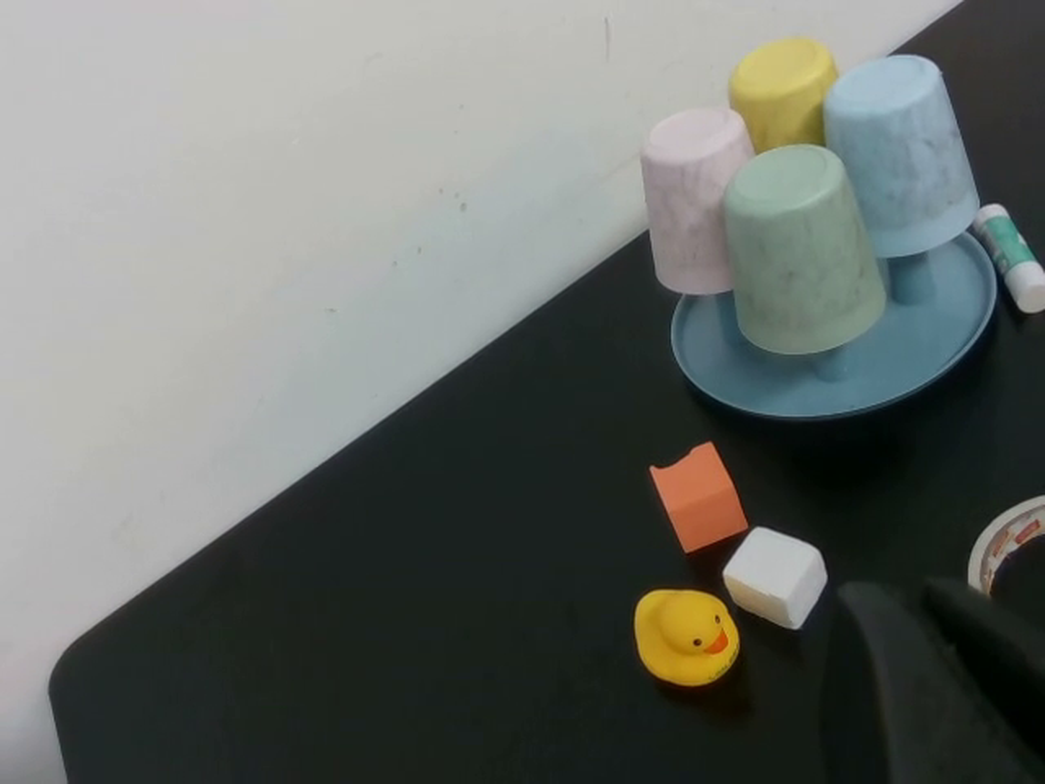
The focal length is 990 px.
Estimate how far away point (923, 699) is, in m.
0.087
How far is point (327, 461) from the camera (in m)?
0.679
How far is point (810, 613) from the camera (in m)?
0.451
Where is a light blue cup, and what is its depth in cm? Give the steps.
Position in the image: (890, 123)
Edges: (869, 62), (930, 246)
Span in the image = sqrt((930 - 869)**2 + (246 - 62)**2) = 194 px
True span ~ 9.9 cm
Distance = focal length * true span / span in the image = 990 * 9.9 / 194 = 50.5 cm
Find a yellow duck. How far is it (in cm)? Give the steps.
Position in the image: (688, 637)
Edges: (635, 637), (738, 637)
Span in the image = 738 - 635 = 103 px
True span ~ 4.6 cm
Distance = focal length * true span / span in the image = 990 * 4.6 / 103 = 44.2 cm
